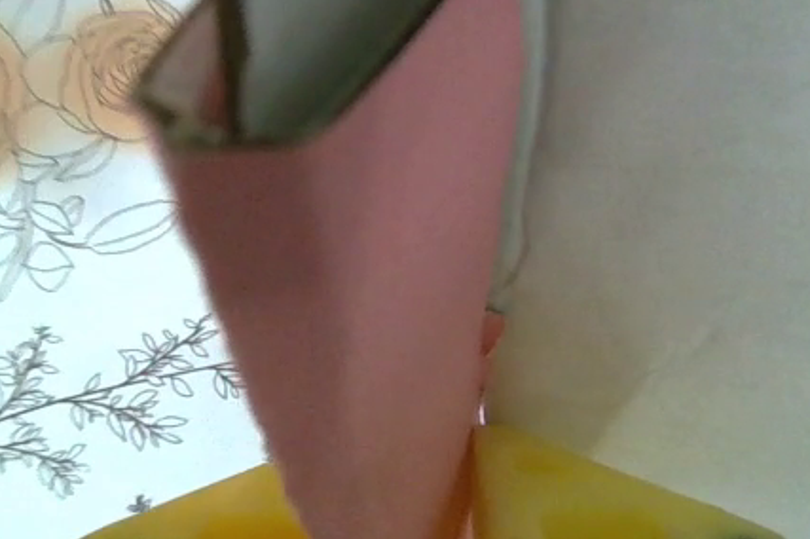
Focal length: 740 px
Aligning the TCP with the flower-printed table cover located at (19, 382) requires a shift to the left.
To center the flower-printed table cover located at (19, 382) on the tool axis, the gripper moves 8.2 centimetres left and 2.8 centimetres down.
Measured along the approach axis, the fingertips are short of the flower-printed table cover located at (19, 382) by 4.8 centimetres.
